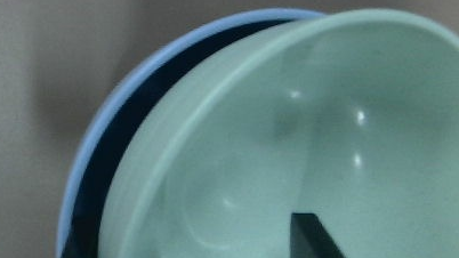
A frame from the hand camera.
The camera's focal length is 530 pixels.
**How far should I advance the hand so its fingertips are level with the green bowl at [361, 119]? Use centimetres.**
2.6

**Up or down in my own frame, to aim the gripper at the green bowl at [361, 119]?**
up

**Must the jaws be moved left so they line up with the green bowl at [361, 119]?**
no

